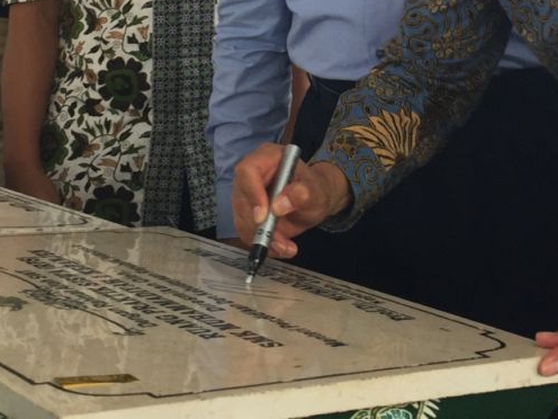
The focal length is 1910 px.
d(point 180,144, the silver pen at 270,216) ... 77 cm
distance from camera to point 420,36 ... 221 cm
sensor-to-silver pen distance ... 202 cm
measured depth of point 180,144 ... 278 cm
